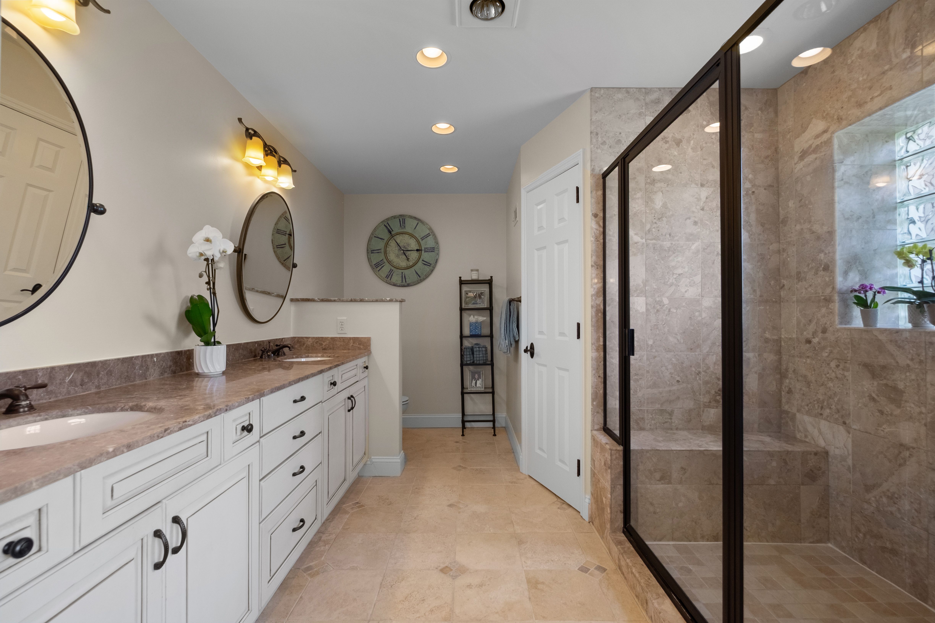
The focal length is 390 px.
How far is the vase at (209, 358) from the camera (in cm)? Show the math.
Opposite edges: (193, 360), (226, 360)
Physical size: about 14.5 cm
Apparent size = 226 - 193 = 33 px
Distance = focal length * physical size / apparent size = 390 * 14.5 / 33 = 171.4 cm
